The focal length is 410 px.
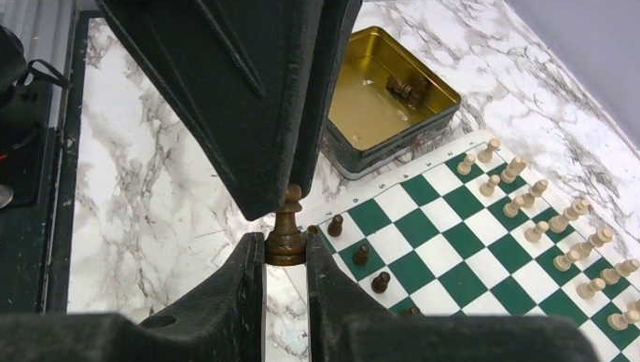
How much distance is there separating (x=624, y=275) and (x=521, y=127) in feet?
0.74

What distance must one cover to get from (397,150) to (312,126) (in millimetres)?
368

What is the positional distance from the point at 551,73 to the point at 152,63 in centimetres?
68.4

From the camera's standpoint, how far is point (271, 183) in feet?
0.39

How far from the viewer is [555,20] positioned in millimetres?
678

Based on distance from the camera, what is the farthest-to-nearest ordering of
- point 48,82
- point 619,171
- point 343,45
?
point 619,171 → point 48,82 → point 343,45

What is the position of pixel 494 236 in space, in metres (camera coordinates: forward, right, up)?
(0.456, 0.194, -0.062)

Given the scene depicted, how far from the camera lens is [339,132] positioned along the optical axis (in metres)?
0.45

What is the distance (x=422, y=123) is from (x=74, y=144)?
0.41 meters

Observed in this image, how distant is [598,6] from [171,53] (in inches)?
27.52

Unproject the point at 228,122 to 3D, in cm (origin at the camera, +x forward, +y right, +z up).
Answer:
(11.7, -2.7, 1.7)

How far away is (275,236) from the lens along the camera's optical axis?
0.13 metres

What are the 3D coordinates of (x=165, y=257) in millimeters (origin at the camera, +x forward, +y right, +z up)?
(397, -155, -76)

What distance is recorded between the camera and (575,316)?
16.27 inches

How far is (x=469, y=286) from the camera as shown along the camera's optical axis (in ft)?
1.36

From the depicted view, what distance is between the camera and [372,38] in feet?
1.88

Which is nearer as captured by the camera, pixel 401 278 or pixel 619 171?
pixel 401 278

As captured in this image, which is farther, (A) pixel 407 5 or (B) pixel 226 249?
(A) pixel 407 5

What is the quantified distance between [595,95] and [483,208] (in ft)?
1.03

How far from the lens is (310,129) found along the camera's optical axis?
0.446ft

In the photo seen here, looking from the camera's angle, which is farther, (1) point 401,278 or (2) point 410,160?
(2) point 410,160

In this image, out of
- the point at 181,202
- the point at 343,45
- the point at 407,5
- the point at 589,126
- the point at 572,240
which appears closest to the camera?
the point at 343,45

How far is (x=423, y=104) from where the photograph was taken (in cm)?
55.9
